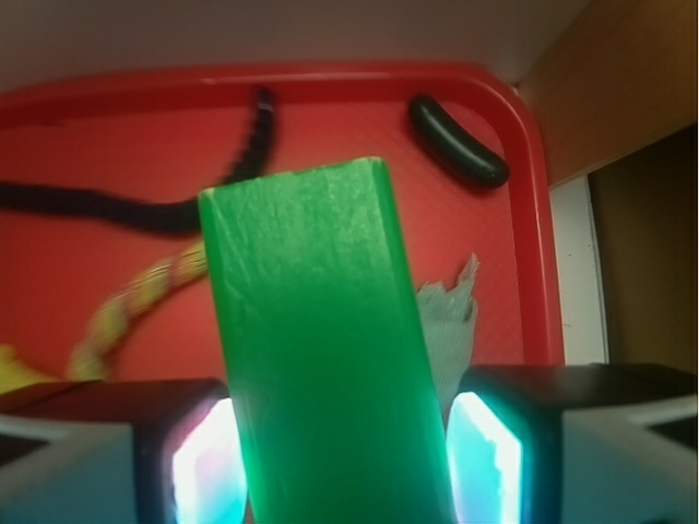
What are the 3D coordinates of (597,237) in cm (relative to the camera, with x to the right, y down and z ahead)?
(18.5, -2.1, 24.1)

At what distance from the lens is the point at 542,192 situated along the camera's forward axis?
0.736ft

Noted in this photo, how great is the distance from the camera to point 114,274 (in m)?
0.209

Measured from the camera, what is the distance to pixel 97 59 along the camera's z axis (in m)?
0.197

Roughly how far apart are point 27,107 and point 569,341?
1.242ft

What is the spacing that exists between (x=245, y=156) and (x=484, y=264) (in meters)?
0.163

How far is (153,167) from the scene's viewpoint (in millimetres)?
215

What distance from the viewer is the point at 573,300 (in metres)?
0.236

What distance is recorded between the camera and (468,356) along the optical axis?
215 millimetres

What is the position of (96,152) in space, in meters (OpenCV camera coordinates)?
(-0.145, -0.071, 0.213)

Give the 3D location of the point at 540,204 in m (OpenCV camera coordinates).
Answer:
(0.132, -0.040, 0.223)

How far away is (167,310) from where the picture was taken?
8.27 inches

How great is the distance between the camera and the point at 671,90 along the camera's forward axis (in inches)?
5.49

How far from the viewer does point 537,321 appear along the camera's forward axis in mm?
222

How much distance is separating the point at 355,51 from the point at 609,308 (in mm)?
238

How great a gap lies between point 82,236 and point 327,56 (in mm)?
184

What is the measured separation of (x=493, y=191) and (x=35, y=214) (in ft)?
0.950

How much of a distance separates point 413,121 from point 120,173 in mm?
185
